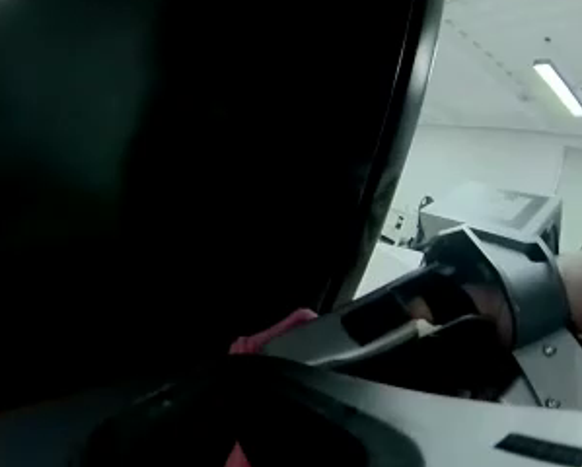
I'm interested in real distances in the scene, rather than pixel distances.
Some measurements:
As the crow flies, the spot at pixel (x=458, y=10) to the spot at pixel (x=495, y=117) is 257 centimeters.
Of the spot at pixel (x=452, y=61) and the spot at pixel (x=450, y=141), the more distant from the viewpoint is the spot at pixel (x=450, y=141).
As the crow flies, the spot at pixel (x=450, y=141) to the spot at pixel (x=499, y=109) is 120 centimeters.
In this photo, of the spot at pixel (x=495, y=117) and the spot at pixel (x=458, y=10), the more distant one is the spot at pixel (x=495, y=117).
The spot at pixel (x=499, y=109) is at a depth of 398 centimeters.
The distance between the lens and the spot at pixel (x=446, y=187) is 500 centimeters.
